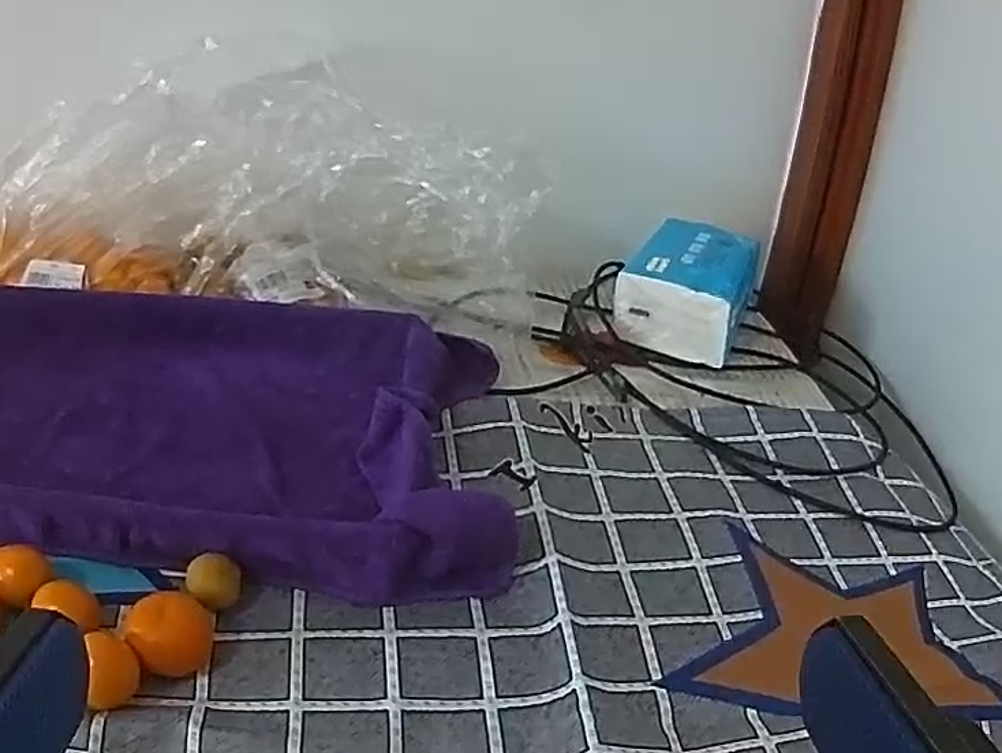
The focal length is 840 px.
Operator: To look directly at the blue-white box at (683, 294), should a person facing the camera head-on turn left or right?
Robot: left
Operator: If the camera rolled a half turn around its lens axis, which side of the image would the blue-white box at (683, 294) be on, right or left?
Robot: left
